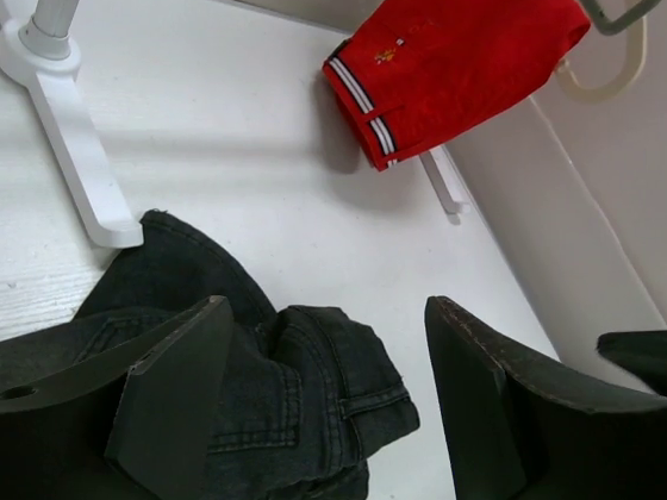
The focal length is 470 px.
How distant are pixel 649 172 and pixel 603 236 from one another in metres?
0.11

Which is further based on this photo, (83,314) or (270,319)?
(270,319)

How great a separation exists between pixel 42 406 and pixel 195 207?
0.38m

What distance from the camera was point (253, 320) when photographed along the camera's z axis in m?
0.39

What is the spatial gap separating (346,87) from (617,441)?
1.828 feet

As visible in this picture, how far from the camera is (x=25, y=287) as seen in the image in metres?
0.32

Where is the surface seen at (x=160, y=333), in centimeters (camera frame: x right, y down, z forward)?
(-4.0, 2.0, 10.9)

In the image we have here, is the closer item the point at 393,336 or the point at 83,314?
the point at 83,314

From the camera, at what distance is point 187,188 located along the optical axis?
1.417ft

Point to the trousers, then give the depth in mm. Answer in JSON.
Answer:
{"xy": [306, 391], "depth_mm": 280}

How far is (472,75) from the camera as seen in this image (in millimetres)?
493

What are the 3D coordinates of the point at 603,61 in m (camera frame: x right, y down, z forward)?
(0.385, -0.269, 0.651)

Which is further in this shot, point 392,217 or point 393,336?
point 392,217

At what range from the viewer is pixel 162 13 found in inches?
20.56

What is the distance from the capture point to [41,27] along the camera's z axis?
359mm

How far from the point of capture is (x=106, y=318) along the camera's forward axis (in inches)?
11.79

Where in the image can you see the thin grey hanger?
[608, 26]

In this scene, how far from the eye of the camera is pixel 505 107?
511 millimetres

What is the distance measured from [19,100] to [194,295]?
0.21m
